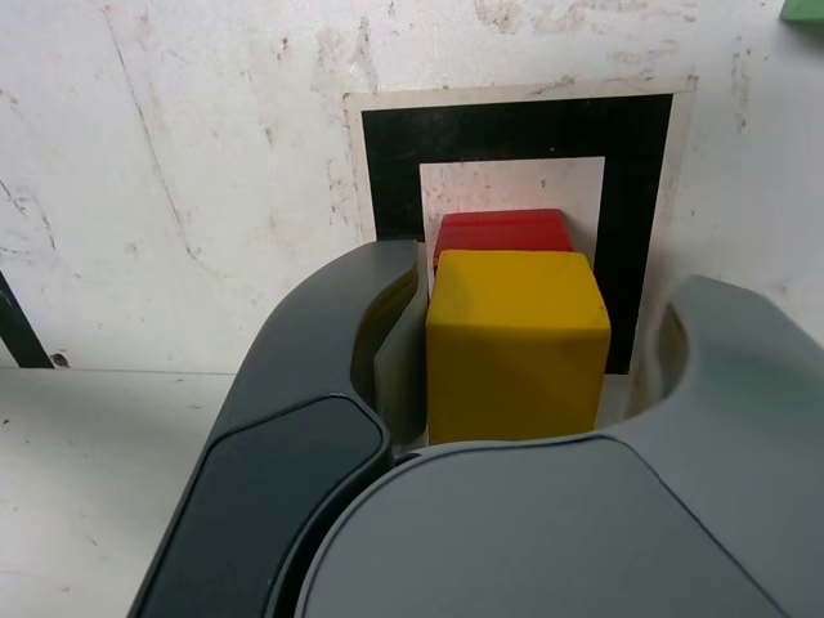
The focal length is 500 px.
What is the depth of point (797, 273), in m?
0.171
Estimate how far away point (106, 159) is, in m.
0.185
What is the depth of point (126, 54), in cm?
16.5
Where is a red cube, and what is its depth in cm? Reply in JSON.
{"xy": [505, 231], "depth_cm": 15.8}
